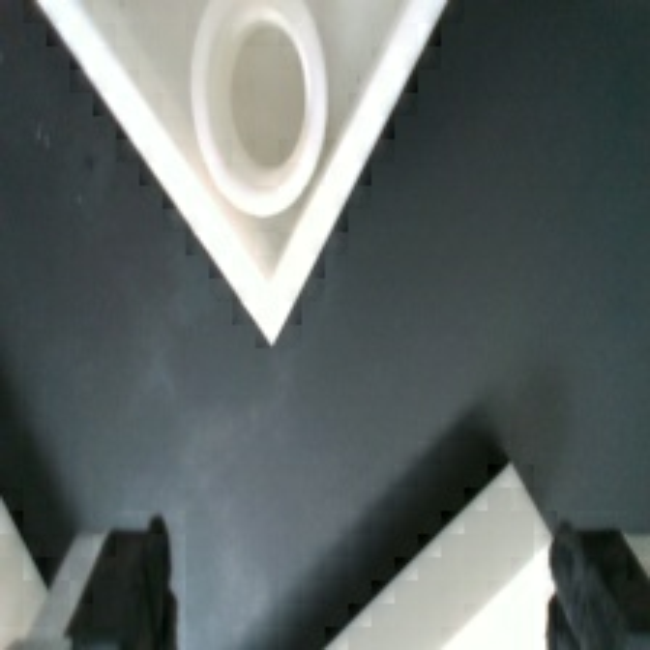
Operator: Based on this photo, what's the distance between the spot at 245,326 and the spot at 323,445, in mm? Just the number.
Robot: 35
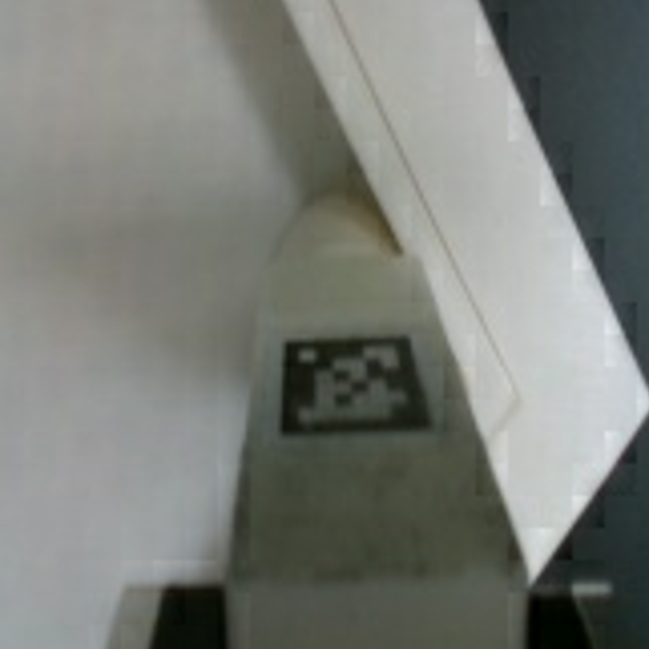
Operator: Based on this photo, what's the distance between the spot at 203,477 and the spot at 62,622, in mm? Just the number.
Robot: 42
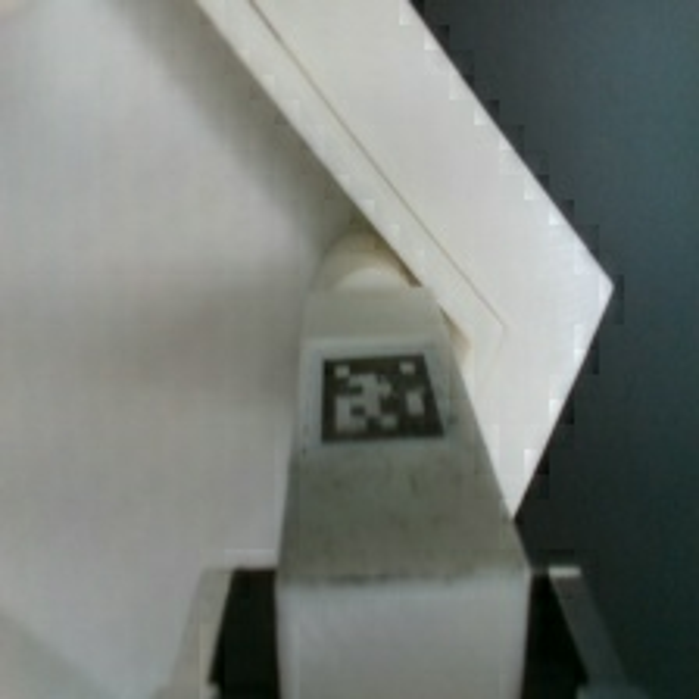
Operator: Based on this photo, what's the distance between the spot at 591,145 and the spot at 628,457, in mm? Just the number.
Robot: 61
